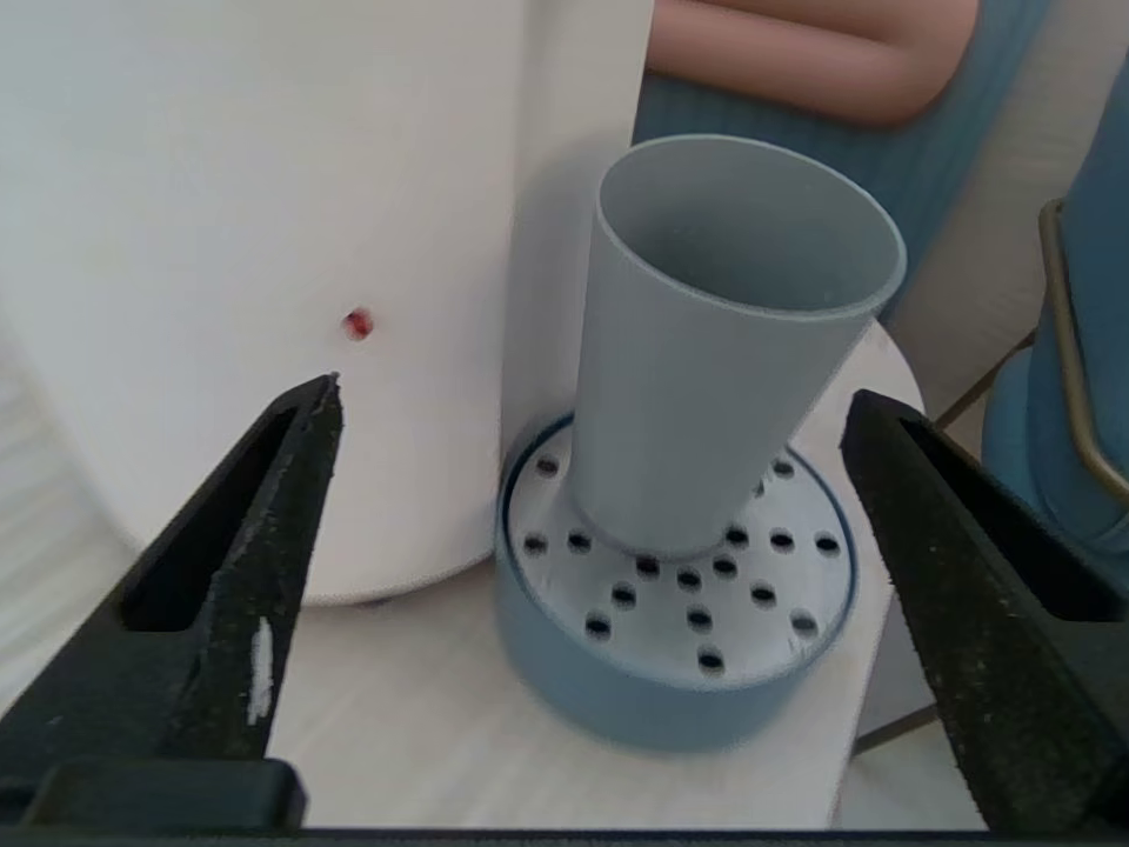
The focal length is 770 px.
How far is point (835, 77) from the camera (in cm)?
90.5
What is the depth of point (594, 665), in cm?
23.8
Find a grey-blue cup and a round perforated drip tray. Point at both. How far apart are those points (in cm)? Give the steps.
Grey-blue cup: pixel (745, 272), depth ≈ 23.8 cm
Round perforated drip tray: pixel (667, 645), depth ≈ 23.8 cm
Gap in the image plane ≈ 11.8 cm
Depth gap = 23.8 − 23.8 = 0.0 cm
Straight-line distance = √(gap in the image plane² + depth gap²) = √(11.8² + 0.0²) = 11.8 cm
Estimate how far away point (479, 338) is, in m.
0.214
